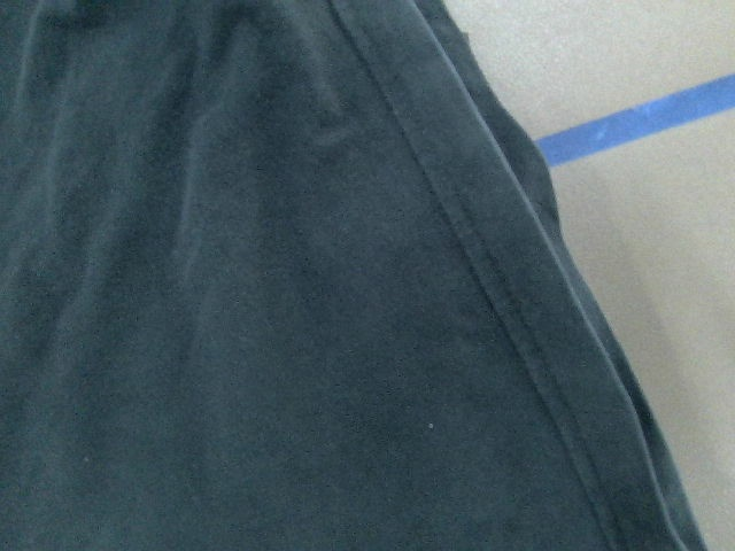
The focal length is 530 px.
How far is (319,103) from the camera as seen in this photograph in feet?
0.54

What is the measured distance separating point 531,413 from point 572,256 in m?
0.05

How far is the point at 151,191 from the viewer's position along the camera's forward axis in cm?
17.4

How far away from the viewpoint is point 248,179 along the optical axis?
167 mm

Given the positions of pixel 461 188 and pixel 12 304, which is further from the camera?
pixel 12 304

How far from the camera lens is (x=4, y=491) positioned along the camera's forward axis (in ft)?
0.60

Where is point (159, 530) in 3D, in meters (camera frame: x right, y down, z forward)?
(-0.067, 0.082, 0.169)

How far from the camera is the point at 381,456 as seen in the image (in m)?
0.16

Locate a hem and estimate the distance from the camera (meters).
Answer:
(523, 276), 0.151 meters

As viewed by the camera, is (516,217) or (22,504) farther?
(22,504)

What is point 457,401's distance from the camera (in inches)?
6.10

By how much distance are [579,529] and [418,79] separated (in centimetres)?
13.8

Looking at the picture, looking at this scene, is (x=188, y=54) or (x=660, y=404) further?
(x=188, y=54)

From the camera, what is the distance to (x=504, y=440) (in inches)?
5.98

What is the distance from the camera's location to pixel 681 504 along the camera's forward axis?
5.77 inches

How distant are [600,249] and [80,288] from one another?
0.17 meters

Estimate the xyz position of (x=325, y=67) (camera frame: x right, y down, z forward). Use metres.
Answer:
(-0.014, -0.065, 0.166)
